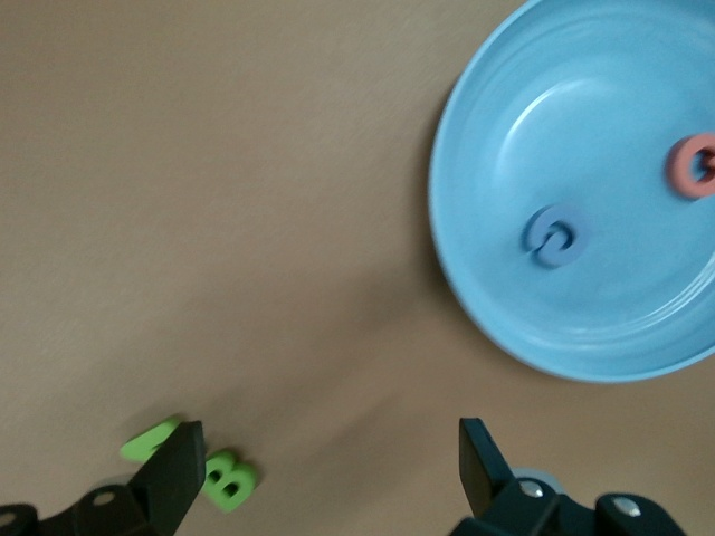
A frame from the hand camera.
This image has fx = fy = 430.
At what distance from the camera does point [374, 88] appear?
roughly 9 in
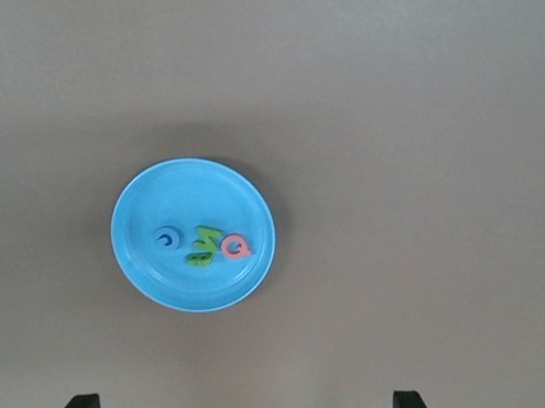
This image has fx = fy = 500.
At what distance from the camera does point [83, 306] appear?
roughly 26 in
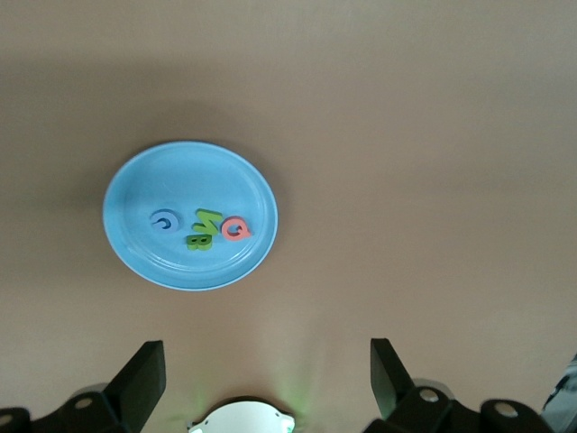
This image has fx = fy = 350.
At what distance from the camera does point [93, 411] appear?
roughly 4 in
